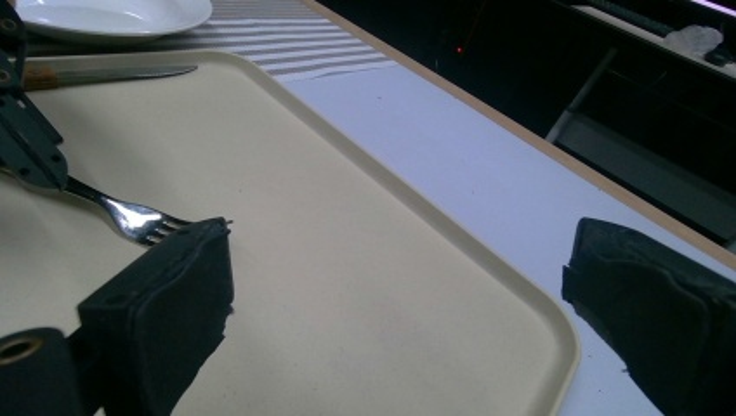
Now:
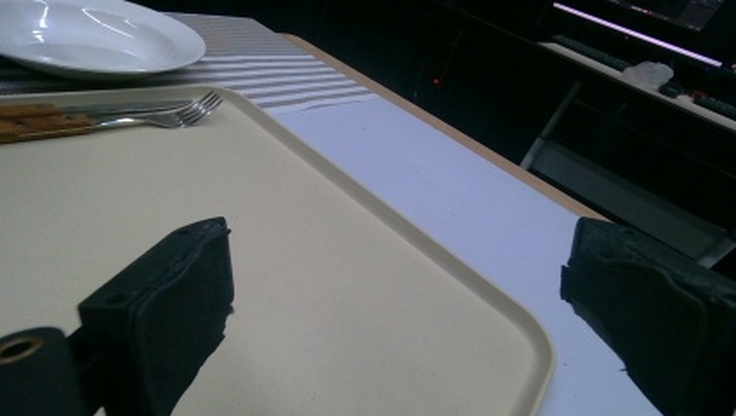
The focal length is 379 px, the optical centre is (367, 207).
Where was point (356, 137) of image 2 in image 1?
[372, 107]
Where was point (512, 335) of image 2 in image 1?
[534, 323]
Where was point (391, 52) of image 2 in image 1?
[413, 18]
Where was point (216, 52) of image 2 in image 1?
[225, 16]
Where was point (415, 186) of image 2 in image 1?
[433, 160]
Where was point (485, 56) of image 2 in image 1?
[512, 22]
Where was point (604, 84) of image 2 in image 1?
[643, 51]
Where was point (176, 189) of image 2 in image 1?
[177, 161]
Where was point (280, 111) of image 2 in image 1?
[292, 79]
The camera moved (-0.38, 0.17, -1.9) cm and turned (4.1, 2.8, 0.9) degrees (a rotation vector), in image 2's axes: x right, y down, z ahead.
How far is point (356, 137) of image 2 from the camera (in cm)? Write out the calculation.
In image 1: (372, 107)
Lens distortion: small
Without the rotation = (372, 107) rotated by (-4.1, -2.8, -0.9) degrees = (352, 136)
Parallax in x = 352 − 356 = -4 px, too small to triangulate
Depth by eye ≈ 41.7 cm
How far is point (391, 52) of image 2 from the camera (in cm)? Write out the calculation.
In image 1: (413, 18)
Lens distortion: small
Without the rotation = (413, 18) rotated by (-4.1, -2.8, -0.9) degrees = (390, 51)
Parallax in x = 390 − 391 = -1 px, too small to triangulate
Depth by eye ≈ 178.3 cm
